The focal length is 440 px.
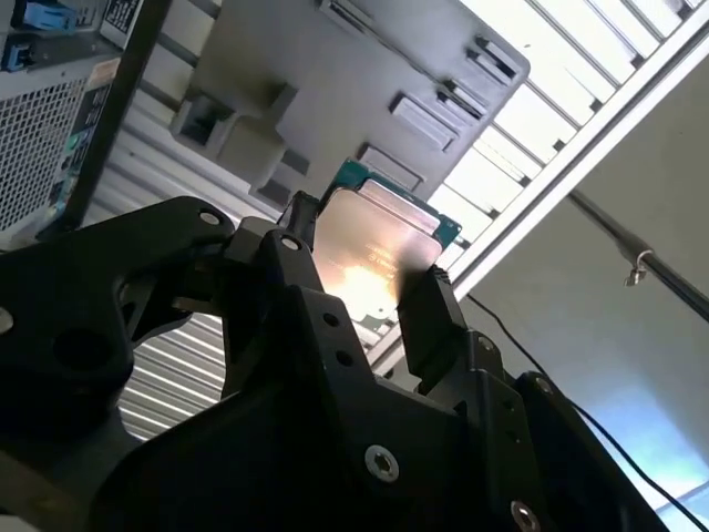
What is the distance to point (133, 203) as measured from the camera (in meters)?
0.399

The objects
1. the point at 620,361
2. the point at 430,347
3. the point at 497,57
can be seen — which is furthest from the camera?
the point at 620,361

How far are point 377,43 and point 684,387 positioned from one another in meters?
1.991

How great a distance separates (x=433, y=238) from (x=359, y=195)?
0.028 metres

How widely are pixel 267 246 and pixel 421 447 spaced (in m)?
0.058

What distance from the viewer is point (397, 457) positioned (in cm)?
6.4

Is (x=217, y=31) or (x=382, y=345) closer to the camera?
(x=217, y=31)

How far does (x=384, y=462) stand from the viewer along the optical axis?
0.064 meters

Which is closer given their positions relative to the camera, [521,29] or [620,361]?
[521,29]

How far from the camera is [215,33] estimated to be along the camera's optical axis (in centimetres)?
32.3

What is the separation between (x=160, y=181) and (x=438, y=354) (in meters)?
0.342

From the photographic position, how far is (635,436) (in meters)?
1.863

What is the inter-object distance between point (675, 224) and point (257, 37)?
4.803 feet

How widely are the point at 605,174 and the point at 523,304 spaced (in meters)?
0.486

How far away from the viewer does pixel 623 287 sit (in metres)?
1.452

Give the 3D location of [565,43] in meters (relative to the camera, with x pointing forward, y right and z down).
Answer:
(0.335, 0.164, -0.171)

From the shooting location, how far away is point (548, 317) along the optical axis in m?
1.522

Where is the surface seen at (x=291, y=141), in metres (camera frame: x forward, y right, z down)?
(0.365, -0.051, -0.104)

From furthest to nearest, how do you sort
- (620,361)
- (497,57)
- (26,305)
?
(620,361)
(497,57)
(26,305)

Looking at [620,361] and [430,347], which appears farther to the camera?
[620,361]

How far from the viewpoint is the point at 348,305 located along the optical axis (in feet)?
0.505

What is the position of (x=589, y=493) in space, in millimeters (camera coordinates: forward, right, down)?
(87, 47, 46)

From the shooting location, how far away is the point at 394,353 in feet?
1.638
